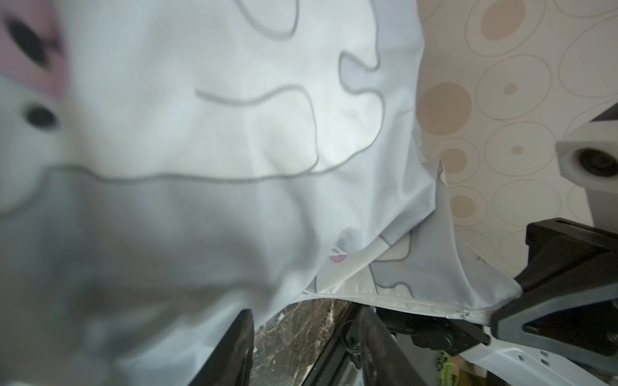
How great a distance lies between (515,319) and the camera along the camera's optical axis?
146 mm

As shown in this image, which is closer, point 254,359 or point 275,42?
point 275,42

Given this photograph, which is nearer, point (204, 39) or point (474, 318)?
point (204, 39)

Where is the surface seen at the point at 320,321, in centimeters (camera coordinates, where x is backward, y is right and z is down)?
(-30.7, 1.6, 16.5)

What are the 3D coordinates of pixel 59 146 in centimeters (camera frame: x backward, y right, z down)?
(-6.1, -6.9, -1.2)

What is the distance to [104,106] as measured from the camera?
61 mm

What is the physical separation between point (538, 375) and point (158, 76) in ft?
1.38

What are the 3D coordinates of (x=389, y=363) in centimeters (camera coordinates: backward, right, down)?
(-6.6, 2.3, 4.6)

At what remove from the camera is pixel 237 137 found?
0.266 ft

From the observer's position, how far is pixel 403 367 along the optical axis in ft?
0.21

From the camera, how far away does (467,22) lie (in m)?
0.41

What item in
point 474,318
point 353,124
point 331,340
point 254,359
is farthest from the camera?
point 331,340

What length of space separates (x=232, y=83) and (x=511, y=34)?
52.4 centimetres

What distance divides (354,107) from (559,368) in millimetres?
358

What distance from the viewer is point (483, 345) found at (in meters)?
0.28

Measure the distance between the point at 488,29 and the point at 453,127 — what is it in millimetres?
162

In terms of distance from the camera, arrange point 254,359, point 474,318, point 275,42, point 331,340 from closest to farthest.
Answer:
1. point 275,42
2. point 474,318
3. point 254,359
4. point 331,340

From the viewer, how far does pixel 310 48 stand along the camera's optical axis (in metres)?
0.09

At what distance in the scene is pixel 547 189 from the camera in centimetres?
42.3

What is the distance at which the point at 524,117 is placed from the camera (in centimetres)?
40.7

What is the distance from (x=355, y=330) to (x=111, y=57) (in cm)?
38.9

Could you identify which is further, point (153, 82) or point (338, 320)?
point (338, 320)

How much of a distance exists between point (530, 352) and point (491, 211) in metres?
0.30
